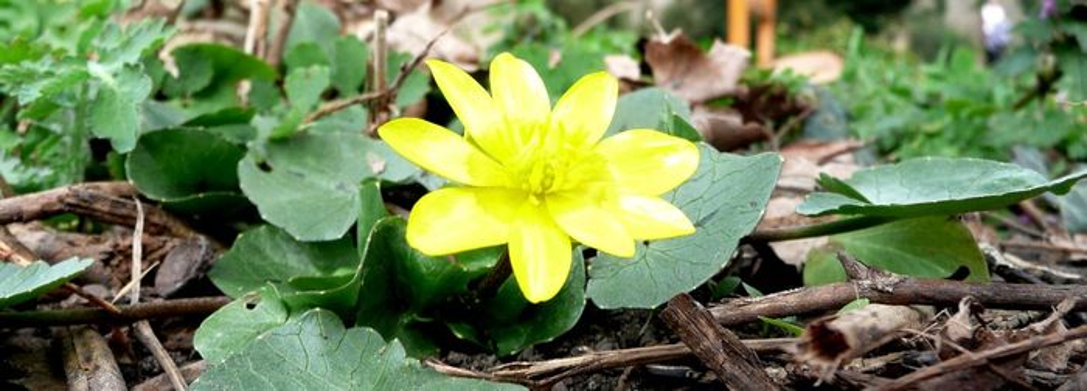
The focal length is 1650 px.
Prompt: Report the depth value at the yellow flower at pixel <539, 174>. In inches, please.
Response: 7.9 inches.

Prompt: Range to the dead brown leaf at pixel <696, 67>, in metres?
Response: 0.342 metres.

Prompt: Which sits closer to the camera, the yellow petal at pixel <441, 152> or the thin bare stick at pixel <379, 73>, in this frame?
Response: The yellow petal.

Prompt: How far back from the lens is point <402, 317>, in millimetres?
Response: 233 millimetres.

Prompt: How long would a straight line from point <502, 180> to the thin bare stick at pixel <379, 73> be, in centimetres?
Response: 9.2 centimetres.

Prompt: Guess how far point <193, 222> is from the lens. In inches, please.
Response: 10.5 inches.

